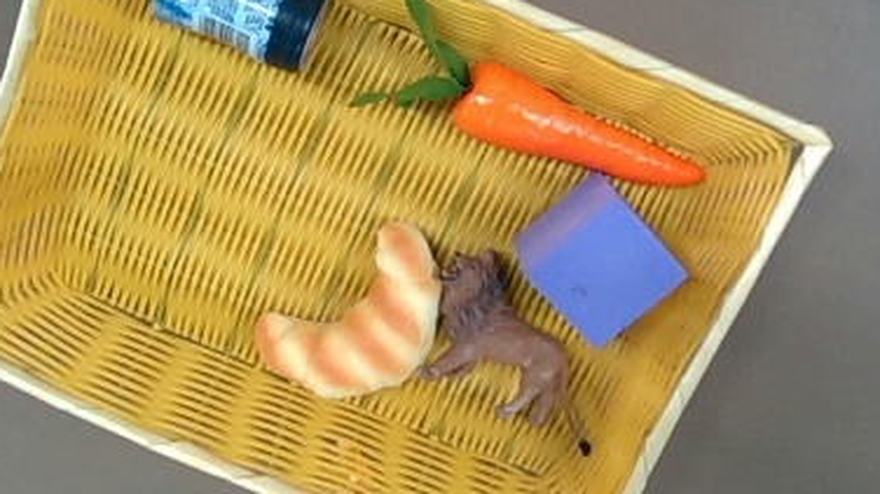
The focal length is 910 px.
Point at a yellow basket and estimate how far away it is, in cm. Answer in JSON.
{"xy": [15, 132], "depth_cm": 45.8}
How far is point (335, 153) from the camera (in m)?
0.509
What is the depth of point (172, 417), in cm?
50.0
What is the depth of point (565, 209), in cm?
48.9
